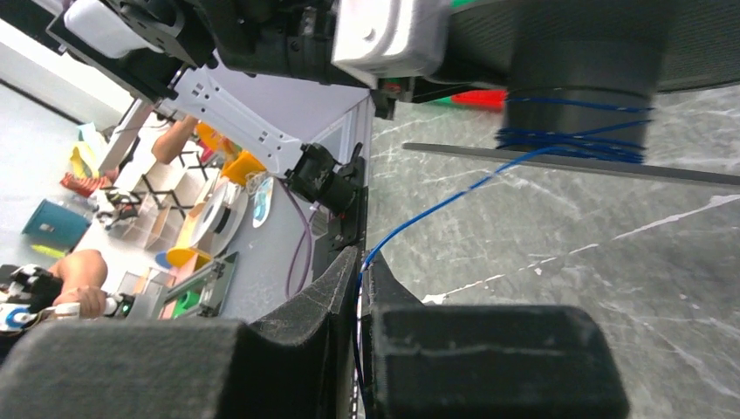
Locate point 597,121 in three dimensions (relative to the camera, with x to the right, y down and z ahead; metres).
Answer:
(0.116, -0.045, 0.198)

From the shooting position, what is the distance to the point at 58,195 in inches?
103.78

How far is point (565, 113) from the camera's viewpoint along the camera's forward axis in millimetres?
202

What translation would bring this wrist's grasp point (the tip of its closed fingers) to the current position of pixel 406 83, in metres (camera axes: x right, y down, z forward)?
(0.023, -0.090, 0.069)

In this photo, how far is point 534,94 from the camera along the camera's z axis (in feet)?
0.691

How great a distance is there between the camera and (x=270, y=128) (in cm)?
57.0

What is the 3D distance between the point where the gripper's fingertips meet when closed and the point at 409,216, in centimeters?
43.4

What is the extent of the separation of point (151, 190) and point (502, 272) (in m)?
2.902

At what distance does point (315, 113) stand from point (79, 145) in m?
2.727

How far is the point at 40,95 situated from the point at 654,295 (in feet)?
12.567

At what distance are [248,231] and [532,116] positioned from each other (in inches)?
34.00

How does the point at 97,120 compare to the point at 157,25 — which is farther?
the point at 97,120

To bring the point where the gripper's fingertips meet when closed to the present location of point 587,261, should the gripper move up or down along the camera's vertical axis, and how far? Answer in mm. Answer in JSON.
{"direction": "down", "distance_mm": 34}

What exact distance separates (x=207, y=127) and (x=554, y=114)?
105.3 cm

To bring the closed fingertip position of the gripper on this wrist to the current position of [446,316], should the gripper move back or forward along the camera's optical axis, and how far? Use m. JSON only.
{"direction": "back", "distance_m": 0.115}

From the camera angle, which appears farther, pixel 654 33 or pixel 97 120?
pixel 97 120

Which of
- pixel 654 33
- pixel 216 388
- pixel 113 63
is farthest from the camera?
pixel 113 63

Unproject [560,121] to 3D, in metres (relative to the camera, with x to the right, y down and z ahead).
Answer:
(0.099, -0.046, 0.203)

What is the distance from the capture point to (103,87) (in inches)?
113.33

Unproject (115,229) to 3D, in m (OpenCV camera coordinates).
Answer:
(-1.717, 0.140, 2.466)

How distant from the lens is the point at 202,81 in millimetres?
495

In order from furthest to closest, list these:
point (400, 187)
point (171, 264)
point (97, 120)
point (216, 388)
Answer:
point (97, 120)
point (171, 264)
point (400, 187)
point (216, 388)

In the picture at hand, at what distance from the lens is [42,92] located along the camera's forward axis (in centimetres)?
279.9

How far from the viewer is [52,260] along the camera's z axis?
241.4cm

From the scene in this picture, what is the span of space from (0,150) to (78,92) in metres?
0.638

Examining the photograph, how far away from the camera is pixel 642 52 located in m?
0.191

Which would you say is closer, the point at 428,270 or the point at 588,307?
the point at 588,307
